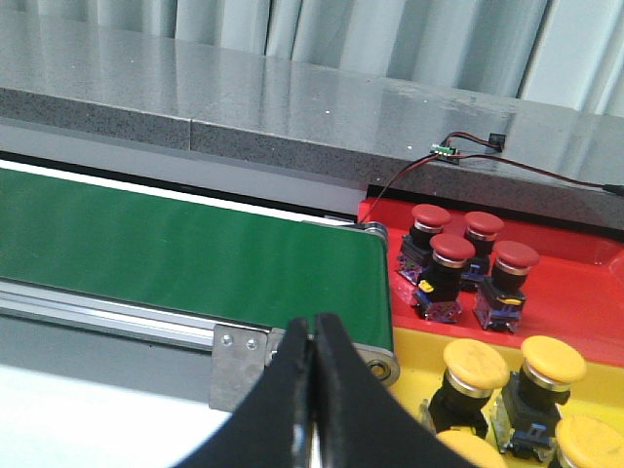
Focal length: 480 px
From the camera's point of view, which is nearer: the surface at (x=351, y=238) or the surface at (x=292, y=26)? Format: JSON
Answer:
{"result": "surface at (x=351, y=238)"}
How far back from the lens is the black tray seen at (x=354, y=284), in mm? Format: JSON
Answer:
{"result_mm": null}
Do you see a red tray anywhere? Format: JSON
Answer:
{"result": true}
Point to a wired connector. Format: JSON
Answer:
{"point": [448, 149]}
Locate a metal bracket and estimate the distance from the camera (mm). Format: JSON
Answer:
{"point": [236, 366], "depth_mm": 302}
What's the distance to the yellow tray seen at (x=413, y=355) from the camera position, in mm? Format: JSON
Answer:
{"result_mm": 377}
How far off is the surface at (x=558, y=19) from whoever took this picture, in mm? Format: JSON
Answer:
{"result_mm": 1019}
